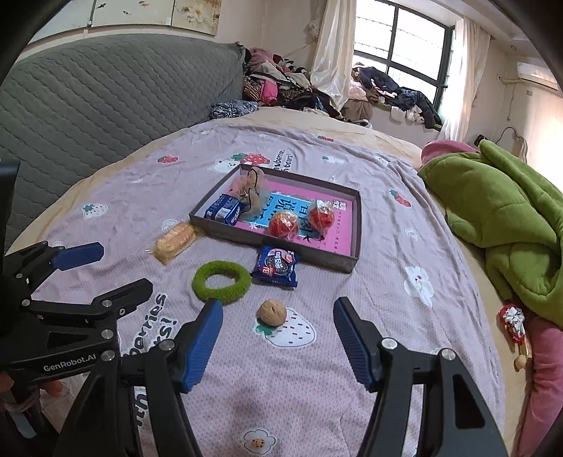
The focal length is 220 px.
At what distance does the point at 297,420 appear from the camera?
0.17 meters

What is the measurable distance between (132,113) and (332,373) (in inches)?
40.64

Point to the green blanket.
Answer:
(503, 218)

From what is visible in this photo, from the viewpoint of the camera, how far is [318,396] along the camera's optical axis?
190 millimetres

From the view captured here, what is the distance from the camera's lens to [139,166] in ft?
1.76

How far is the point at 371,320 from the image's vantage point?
271mm

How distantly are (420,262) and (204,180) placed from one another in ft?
1.73

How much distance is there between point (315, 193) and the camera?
0.49 m

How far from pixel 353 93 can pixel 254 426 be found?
2749 mm

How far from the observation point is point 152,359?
2.53 inches

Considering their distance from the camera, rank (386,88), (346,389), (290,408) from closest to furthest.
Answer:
(290,408) < (346,389) < (386,88)

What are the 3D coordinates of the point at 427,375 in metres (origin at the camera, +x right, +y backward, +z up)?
(0.060, -0.060, -0.053)

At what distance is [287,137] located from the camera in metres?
0.78

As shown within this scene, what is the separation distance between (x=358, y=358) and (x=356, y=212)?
1.307 feet

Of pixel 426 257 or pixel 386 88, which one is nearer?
pixel 426 257

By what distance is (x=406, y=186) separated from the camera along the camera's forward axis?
602 millimetres

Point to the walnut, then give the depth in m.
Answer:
(271, 312), 0.247 m

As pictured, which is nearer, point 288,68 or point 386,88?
point 288,68

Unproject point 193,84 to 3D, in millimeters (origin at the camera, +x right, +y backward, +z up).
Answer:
(-481, -885, 904)
